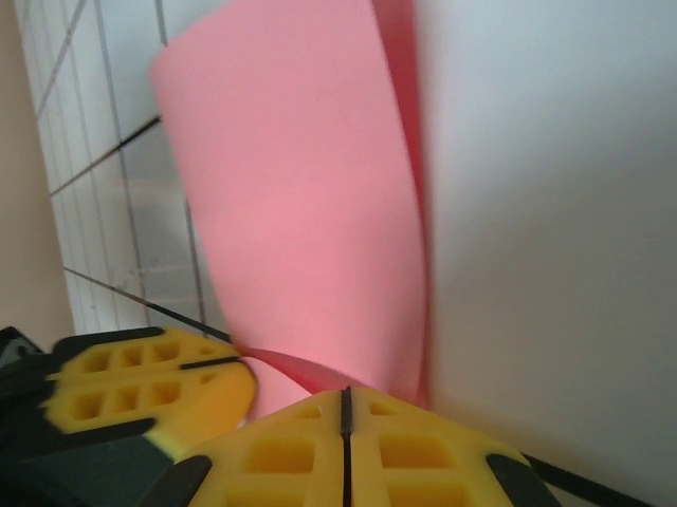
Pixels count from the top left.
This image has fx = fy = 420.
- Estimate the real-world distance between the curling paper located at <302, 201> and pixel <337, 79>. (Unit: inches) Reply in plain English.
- Around 1.3 inches, point to point.
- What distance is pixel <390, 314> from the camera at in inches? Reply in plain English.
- Roughly 3.7 inches.
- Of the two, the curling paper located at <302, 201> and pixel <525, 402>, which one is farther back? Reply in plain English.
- The more distant is the curling paper located at <302, 201>.
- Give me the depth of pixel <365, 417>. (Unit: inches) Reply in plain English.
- 2.9 inches from the camera.
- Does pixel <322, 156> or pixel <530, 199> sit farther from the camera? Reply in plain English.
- Pixel <322, 156> is the farther one.
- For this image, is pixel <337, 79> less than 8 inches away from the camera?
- Yes
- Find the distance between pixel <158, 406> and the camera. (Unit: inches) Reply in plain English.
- Around 5.2 inches.
